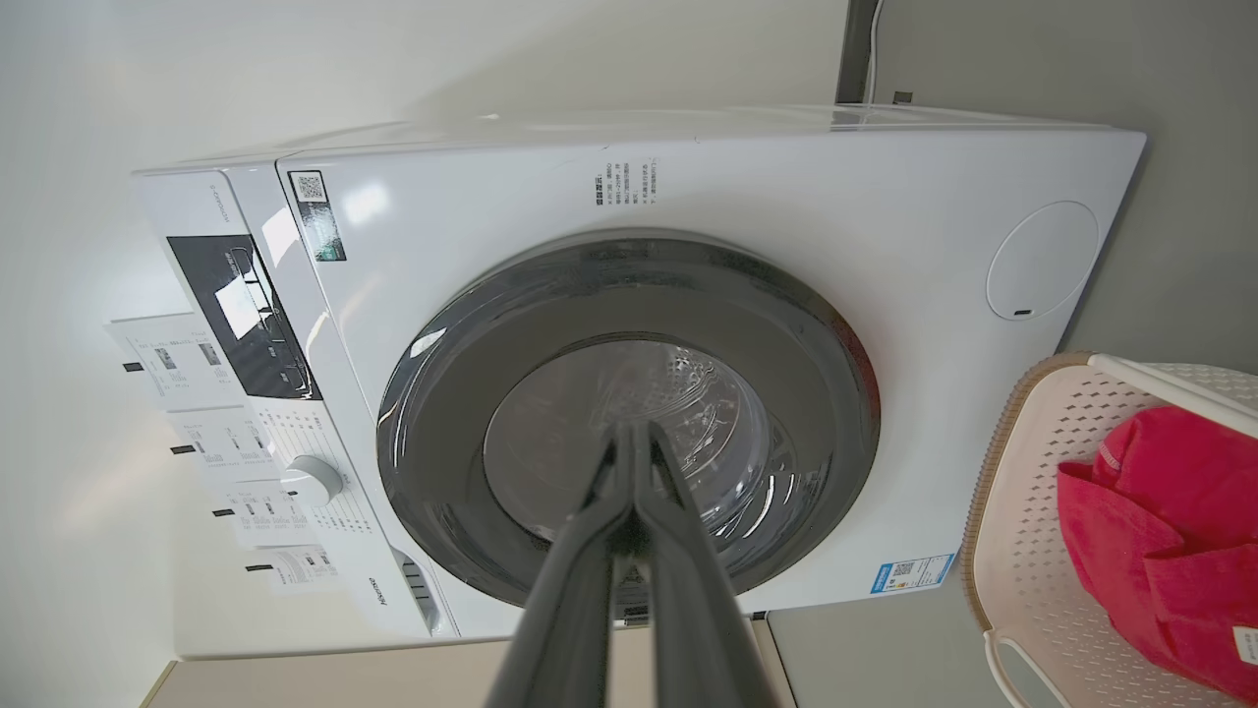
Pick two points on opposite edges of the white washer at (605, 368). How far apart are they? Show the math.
True span ≈ 75.0 cm
Edges: (249, 394), (1060, 335)
Span in pixels = √((1060 - 249)² + (394 - 335)²) = 813 px
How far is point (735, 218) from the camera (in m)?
0.36
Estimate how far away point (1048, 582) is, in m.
0.42
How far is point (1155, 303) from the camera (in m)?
0.38
